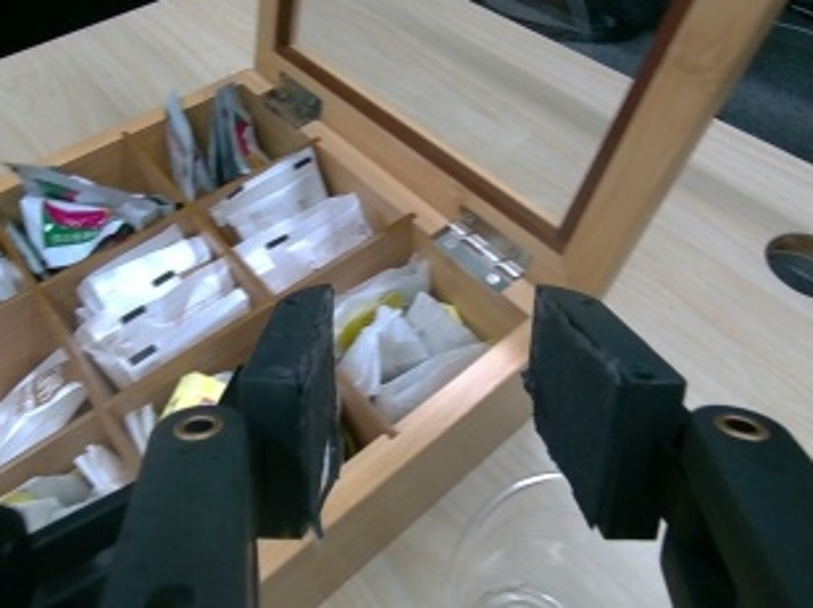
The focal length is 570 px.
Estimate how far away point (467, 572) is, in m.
0.226
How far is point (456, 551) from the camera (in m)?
0.231
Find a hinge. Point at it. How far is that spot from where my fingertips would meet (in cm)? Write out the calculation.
Where the fingertips would meet: pixel (428, 325), depth ≈ 11.2 cm
Hinge: pixel (493, 259), depth ≈ 22.8 cm
Ahead = object depth − fingertip depth = 22.8 − 11.2 = 11.6 cm
Right of the fingertips ≈ 3.5 cm
Down from the fingertips ≈ -1.9 cm
Straight-line distance = √(ahead² + right² + down²) = √(11.6² + 3.5² + (-1.9)²) = 12.3 cm
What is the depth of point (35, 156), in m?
0.394
